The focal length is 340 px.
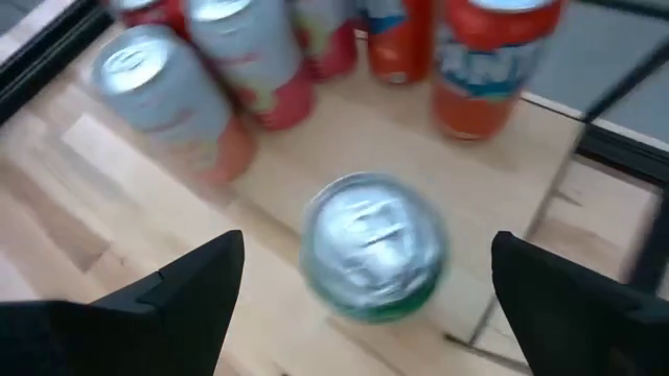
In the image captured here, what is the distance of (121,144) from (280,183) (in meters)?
0.248

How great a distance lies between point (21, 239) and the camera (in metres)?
0.383

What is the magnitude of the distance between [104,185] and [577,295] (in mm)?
457

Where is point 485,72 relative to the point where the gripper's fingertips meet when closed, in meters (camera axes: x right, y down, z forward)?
(0.076, -0.087, 0.087)

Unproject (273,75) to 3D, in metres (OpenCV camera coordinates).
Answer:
(-0.047, -0.084, 0.250)

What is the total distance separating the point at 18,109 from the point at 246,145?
16.66 inches

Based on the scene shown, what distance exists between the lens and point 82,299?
338mm

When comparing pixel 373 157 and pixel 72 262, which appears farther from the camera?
pixel 72 262

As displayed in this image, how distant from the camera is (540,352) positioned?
8.2 cm

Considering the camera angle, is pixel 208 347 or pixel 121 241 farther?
pixel 121 241

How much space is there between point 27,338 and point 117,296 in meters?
0.027

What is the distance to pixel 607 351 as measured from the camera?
6.5 centimetres

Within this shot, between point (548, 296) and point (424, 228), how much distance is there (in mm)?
56

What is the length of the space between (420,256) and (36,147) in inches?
20.91

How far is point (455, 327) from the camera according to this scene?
228mm

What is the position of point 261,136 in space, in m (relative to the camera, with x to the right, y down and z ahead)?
(-0.070, -0.050, 0.318)

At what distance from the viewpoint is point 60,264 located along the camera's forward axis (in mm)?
361

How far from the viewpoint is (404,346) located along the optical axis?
26.9 centimetres

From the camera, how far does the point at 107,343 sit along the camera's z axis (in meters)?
0.049

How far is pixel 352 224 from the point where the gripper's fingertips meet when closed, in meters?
0.027

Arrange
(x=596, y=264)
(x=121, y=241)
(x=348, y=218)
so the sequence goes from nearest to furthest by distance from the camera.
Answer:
(x=348, y=218) → (x=596, y=264) → (x=121, y=241)

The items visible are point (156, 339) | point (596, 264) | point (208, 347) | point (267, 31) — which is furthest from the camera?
point (596, 264)

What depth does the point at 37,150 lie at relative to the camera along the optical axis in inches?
17.12

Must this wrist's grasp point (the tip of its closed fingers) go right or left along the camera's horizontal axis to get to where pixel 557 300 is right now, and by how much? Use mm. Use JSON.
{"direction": "right", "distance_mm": 40}

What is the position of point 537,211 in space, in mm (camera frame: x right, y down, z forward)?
(149, 16, 249)

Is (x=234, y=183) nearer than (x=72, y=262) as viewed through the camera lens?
Yes

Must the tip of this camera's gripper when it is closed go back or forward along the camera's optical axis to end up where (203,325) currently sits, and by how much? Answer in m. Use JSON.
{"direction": "back", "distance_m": 0.031}
